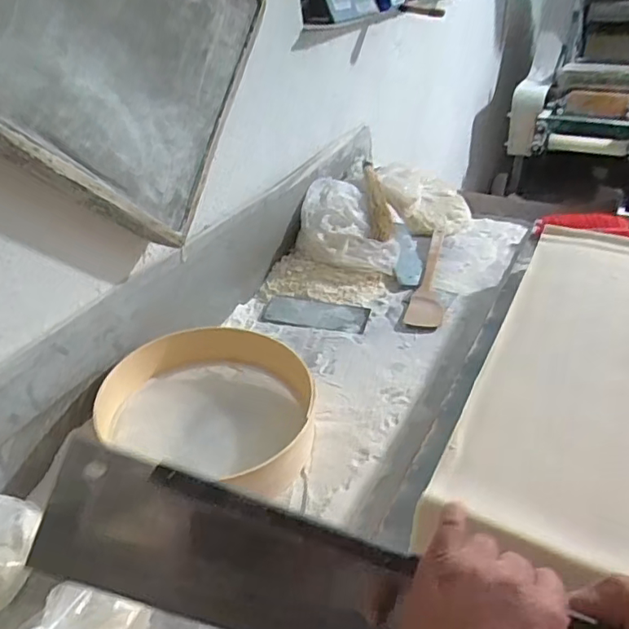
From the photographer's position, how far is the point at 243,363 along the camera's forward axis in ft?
3.104

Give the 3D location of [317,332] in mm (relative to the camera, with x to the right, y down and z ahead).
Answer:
(5, 34, 1096)

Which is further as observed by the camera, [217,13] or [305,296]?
[305,296]

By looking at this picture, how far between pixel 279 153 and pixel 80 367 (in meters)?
0.757

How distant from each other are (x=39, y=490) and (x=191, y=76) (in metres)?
0.626

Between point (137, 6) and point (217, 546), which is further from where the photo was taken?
point (137, 6)

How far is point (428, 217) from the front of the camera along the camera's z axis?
1420mm

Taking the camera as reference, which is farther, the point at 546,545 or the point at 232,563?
the point at 546,545

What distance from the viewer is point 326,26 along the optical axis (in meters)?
1.162

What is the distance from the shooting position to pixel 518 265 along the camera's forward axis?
1230 millimetres

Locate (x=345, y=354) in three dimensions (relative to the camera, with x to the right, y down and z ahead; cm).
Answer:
(5.6, 7.1, 102.3)

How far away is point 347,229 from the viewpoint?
1232 mm

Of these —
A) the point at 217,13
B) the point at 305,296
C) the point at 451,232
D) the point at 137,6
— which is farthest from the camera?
the point at 451,232

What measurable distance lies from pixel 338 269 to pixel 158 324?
414 mm

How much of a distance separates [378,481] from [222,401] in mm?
304

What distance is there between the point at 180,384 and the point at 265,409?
150mm

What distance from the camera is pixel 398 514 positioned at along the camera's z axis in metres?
0.720

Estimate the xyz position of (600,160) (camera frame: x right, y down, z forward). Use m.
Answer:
(1.261, -0.680, 2.512)

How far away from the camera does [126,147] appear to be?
725 millimetres

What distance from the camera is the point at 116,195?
71.1cm

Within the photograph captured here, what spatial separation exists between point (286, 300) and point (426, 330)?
29.2cm

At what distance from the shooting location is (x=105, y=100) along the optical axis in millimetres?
678

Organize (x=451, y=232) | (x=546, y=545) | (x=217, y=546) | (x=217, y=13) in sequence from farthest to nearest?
(x=451, y=232) → (x=217, y=13) → (x=546, y=545) → (x=217, y=546)
